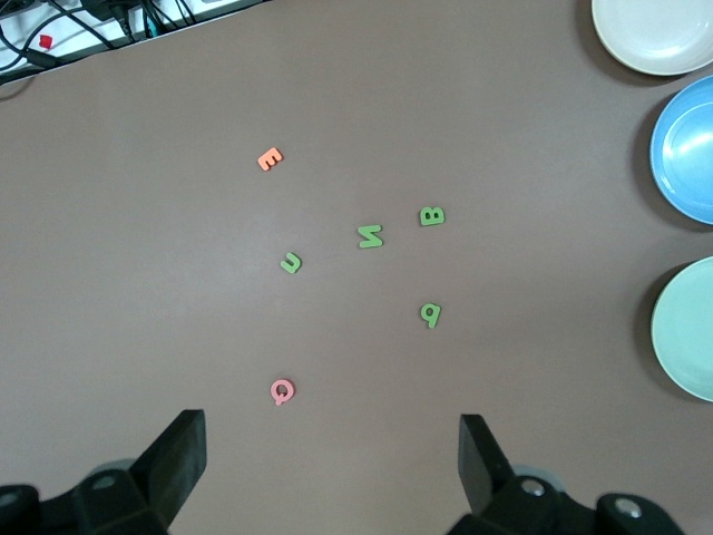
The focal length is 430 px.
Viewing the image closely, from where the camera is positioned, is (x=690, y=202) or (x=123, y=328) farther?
(x=123, y=328)

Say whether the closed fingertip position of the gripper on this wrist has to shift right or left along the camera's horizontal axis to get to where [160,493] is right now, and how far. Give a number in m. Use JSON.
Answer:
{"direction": "left", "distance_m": 0.044}

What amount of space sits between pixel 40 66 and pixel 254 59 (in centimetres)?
31.9

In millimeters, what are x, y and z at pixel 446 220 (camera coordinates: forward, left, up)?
(605, -121, 73)

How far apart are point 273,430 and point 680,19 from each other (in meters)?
0.793

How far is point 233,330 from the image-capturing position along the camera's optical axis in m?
0.630

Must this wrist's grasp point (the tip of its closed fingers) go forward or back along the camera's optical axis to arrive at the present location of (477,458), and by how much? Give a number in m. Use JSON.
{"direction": "back", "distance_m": 0.039}

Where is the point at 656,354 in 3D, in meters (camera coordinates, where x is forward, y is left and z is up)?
(0.570, -0.395, -0.110)

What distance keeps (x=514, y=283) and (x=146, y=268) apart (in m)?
0.532

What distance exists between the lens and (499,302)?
1.980 feet

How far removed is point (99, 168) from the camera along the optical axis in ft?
2.086

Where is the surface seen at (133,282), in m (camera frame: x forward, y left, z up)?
(0.638, 0.337, -0.015)

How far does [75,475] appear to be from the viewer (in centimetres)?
65.4

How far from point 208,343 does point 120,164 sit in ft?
0.969

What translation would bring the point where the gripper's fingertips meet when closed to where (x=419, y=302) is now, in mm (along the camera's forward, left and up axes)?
(447, -94, 19)

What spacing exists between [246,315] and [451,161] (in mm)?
366

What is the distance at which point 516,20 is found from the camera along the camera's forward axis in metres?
0.589

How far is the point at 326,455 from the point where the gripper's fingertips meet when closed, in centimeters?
50.7

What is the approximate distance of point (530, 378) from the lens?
1.980 ft

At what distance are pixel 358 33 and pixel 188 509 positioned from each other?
740 millimetres

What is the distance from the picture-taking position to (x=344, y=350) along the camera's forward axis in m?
0.620

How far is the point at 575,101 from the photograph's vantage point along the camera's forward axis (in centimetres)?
58.8

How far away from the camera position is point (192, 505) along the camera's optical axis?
0.644 m
